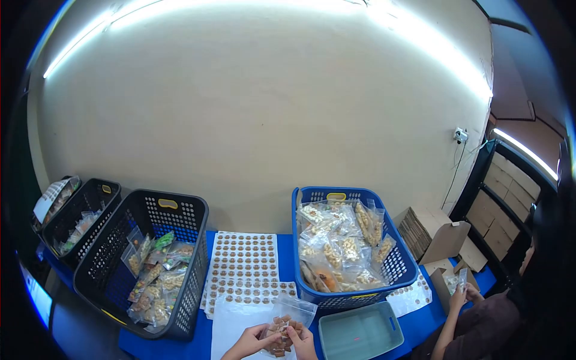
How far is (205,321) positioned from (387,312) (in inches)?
29.22

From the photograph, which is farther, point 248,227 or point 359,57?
point 248,227

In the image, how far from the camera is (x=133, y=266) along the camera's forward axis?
1.653 feet

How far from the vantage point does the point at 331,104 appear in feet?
2.43

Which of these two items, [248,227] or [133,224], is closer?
[133,224]

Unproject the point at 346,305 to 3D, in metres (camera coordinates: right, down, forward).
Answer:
(0.202, 0.446, 0.538)

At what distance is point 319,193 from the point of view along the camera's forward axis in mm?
888

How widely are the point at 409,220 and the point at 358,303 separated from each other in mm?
777

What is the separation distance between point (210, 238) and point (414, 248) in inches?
48.81

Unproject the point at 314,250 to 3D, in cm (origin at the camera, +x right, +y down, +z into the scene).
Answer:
(8.5, 24.6, 63.2)

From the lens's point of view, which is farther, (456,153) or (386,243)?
(456,153)

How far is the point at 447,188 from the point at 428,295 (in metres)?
0.79

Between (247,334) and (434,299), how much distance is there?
1.00 metres

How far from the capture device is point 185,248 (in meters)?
0.68

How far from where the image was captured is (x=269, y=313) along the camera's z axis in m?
0.60

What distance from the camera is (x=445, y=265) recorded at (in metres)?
0.83

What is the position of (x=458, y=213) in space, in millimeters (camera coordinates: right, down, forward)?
(1573, 289, 1168)

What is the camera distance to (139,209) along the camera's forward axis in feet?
3.76

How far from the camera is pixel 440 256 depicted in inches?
33.32

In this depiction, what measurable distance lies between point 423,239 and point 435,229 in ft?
0.32

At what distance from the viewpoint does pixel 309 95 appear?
2.367 feet
